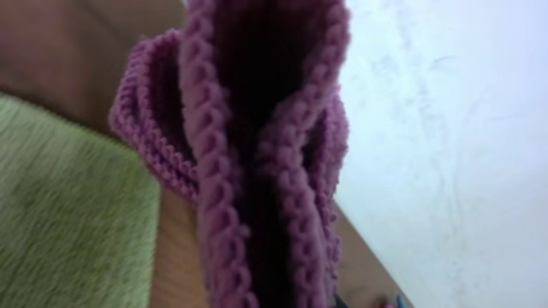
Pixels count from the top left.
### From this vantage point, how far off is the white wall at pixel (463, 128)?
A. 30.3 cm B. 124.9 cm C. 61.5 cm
A. 30.3 cm

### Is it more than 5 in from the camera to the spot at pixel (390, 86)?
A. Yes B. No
A. Yes

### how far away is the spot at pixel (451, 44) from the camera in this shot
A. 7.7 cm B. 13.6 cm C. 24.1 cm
C. 24.1 cm

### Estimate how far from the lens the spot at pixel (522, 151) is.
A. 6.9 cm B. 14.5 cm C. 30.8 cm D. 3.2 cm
C. 30.8 cm

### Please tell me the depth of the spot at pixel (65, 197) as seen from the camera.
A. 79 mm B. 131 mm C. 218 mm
B. 131 mm

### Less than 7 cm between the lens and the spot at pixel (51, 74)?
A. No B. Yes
A. No

